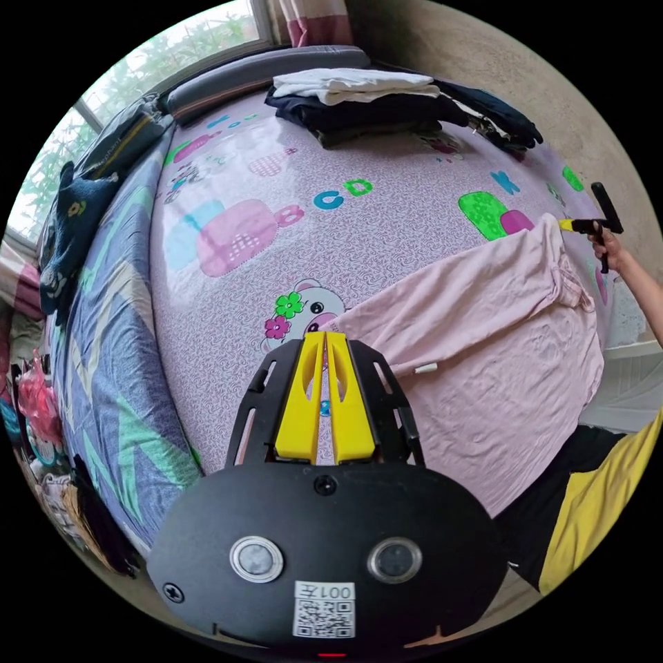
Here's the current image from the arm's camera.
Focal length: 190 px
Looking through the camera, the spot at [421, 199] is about 22.5 centimetres away.
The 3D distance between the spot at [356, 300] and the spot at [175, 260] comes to 29.3 centimetres.
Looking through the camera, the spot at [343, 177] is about 23.6 centimetres away.
